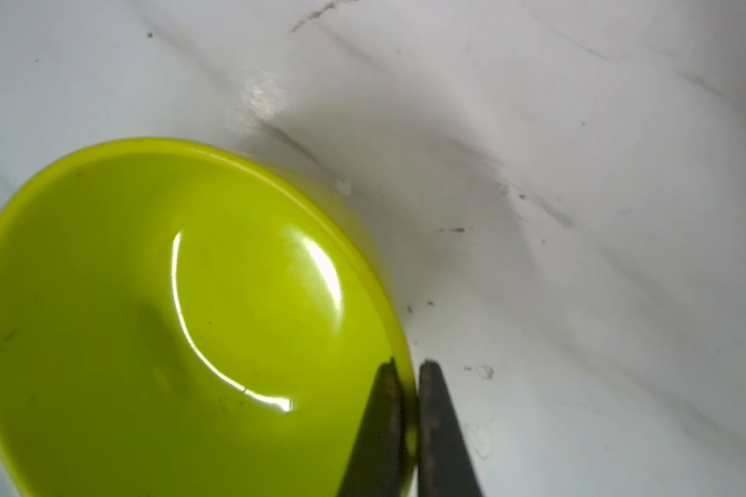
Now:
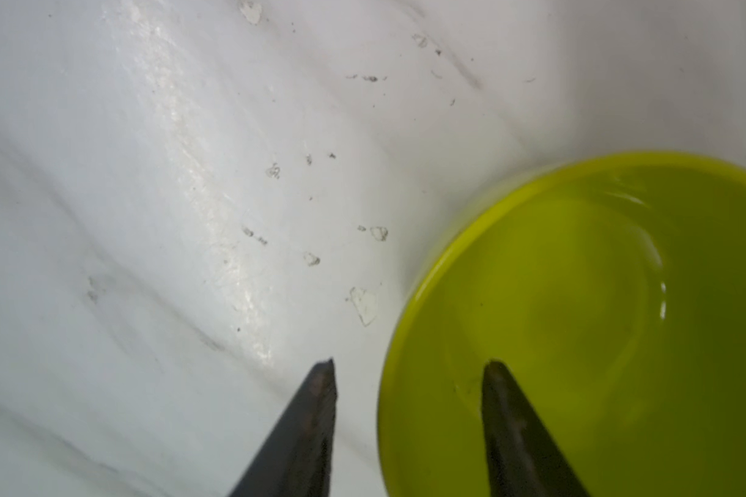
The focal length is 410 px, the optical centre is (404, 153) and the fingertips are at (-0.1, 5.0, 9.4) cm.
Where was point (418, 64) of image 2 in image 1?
[502, 210]
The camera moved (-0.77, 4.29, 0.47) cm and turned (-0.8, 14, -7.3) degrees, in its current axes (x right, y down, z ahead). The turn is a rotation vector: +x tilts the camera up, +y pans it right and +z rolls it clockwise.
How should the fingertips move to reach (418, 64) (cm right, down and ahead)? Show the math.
Match in image 1: (502, 210)
Lens distortion: small
Without the rotation = (502, 210) rotated by (0.8, -14, 7.3) degrees = (393, 208)
Shift in y = 208 - 64 = 144 px
Pixels from centre = 208 - 153 = 55 px
Depth = (focal length * move down - pixels from centre * move ahead) / shift = (410 * 4.29 - 55 * 0.47) / 144 = (1758.9 - 25.85) / 144 = 1733.05 / 144 = 12.0 cm
Right of the camera ≈ 0.4 cm
Down from the camera ≈ -2.4 cm
From the fingertips = (right, down, depth) - fingertips = (0.4, -2.4, 12.0) - (-0.1, 5.0, 9.4) = (0.5, -7.4, 2.6) cm
Is that point where the fingertips would close? no
